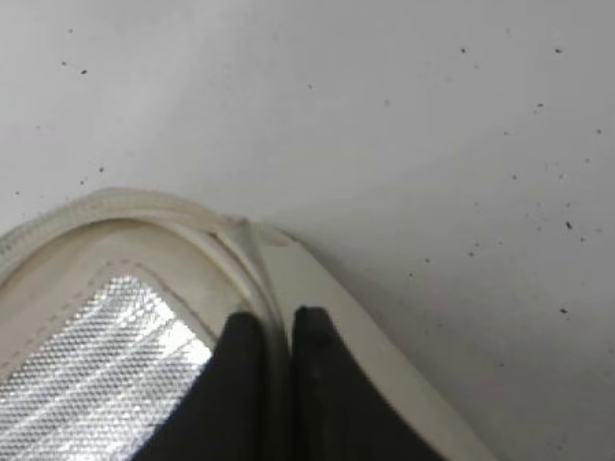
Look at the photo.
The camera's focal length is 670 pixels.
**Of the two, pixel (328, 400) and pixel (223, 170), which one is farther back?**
Pixel (223, 170)

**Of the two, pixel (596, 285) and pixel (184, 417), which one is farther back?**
Pixel (596, 285)

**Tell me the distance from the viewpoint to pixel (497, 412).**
Approx. 21.2 cm

